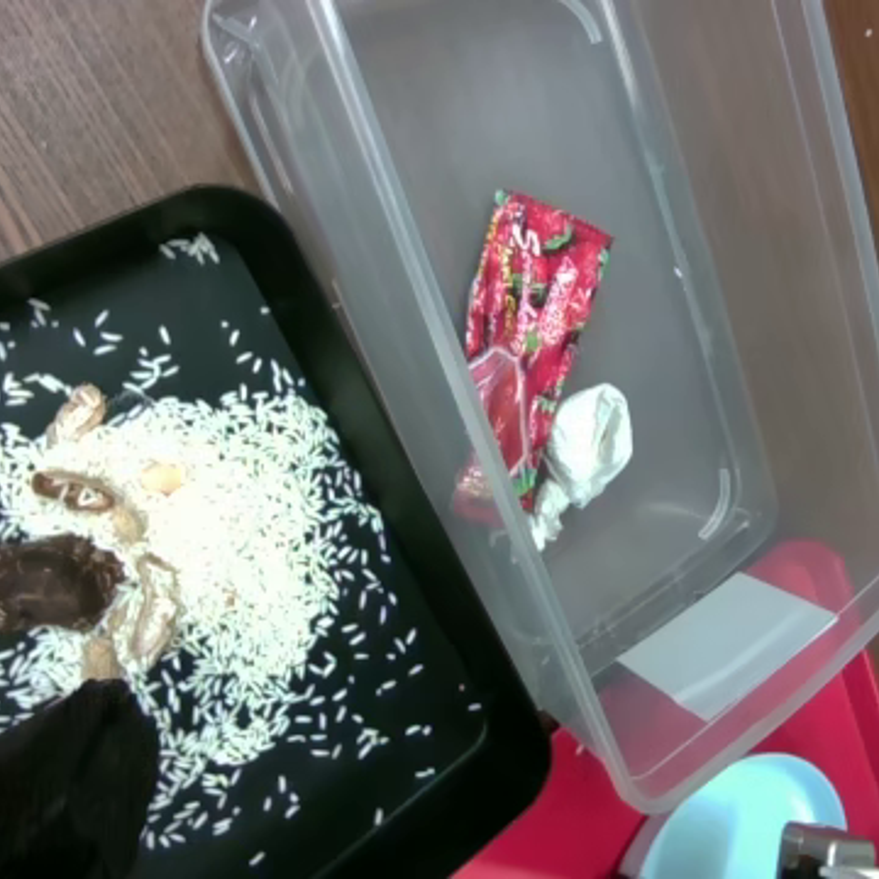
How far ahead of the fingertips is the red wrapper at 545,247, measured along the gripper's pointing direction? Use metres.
0.264 m

